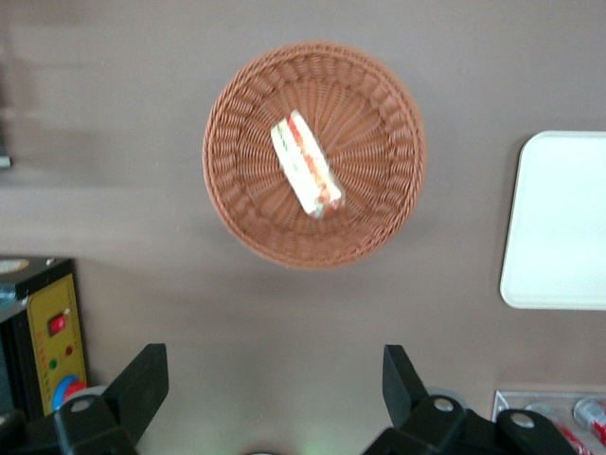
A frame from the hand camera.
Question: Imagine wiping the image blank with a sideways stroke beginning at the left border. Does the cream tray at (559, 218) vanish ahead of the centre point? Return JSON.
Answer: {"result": "no"}

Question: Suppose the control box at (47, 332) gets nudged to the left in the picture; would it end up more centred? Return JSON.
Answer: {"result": "no"}

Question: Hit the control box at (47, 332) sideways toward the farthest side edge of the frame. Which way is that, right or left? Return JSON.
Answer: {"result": "right"}

